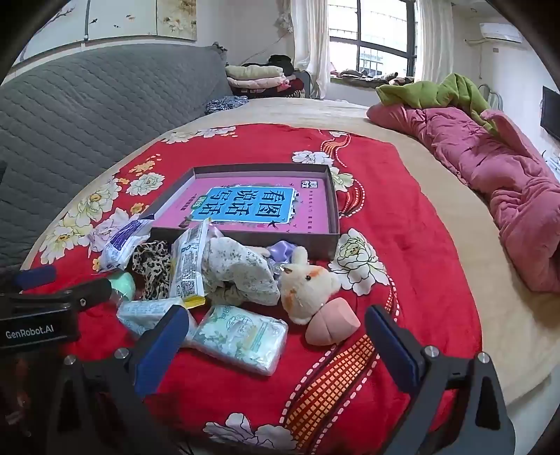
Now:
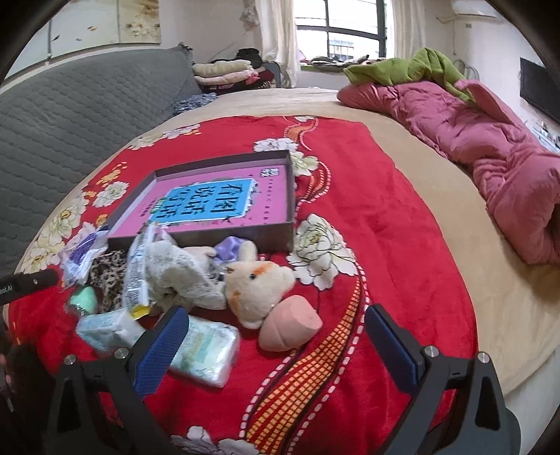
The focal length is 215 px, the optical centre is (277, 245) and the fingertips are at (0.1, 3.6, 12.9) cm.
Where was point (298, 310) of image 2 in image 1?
[344, 310]
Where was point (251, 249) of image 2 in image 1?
[304, 254]
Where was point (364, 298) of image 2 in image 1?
[395, 305]
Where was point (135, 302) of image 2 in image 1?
[190, 292]
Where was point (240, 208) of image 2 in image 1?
[285, 215]
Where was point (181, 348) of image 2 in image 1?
[235, 338]
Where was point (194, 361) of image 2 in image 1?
[248, 350]
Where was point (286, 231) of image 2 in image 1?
[330, 241]
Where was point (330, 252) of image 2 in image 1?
[368, 264]
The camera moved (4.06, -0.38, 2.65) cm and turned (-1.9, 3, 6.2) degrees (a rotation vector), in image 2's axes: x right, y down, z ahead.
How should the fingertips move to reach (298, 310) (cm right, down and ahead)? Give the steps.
Same point in image 1: (344, 310)
Lens distortion: too large to triangulate
Estimated depth ≈ 16.3 cm
Right of the camera ≈ 1.6 cm
Down from the camera ≈ 5.1 cm
Offset = (right, down, depth) - fingertips = (1.6, 5.1, 16.3) - (0.1, 3.6, 12.9) = (1.5, 1.5, 3.4) cm
Between the fingers? no
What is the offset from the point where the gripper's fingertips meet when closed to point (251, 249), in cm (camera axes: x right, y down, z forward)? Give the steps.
Same point in image 1: (304, 254)
Lens distortion: small
With the camera's turn undone = (304, 254) rotated by (1.9, -3, -6.2) degrees = (293, 245)
Disparity in x = 293 - 251 = 42 px
Pixels from centre = 293 - 277 = 16 px
Depth = (focal length · move right - pixels from centre · move ahead) / disparity = (215 · 4.06 - 16 · 2.65) / 42 = (872.9 - 42.4) / 42 = 830.5 / 42 = 19.8 cm
Right of the camera = (x - centre x) · depth / focal length = (251 - 277) · 19.8 / 215 = -2.4 cm
Down from the camera = (y - centre y) · depth / focal length = (249 - 245) · 19.8 / 215 = 0.4 cm
Offset = (right, down, depth) - fingertips = (-2.4, 0.4, 19.8) - (0.1, 3.6, 12.9) = (-2.5, -3.2, 6.9) cm
Between the fingers? no
